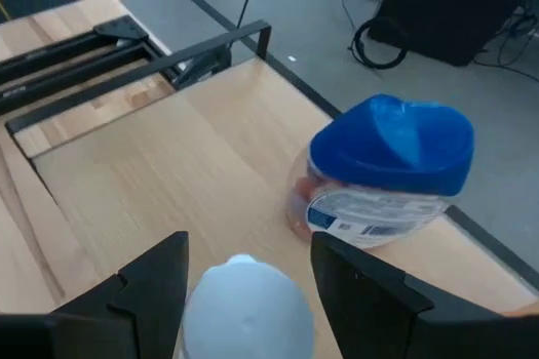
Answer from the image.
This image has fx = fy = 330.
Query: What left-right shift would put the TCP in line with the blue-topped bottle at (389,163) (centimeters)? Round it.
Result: For the blue-topped bottle at (389,163): 6 cm right.
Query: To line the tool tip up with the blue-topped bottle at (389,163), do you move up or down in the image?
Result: The gripper should go up.
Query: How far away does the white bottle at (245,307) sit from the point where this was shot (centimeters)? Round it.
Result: Around 9 cm.
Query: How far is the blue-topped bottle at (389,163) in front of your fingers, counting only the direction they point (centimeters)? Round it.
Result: Approx. 3 cm.
